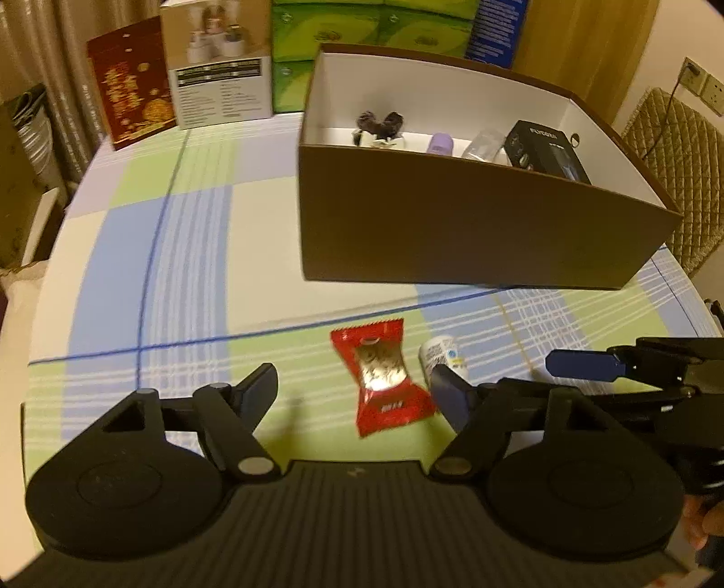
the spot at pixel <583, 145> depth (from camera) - 33.7 cm
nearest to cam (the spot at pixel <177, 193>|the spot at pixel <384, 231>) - the spot at pixel <384, 231>
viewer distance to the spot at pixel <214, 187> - 31.8 cm
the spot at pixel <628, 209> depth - 19.1 cm
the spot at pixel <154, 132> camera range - 37.4 cm
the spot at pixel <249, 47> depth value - 31.7 cm
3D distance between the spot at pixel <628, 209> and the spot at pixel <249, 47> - 42.9 cm
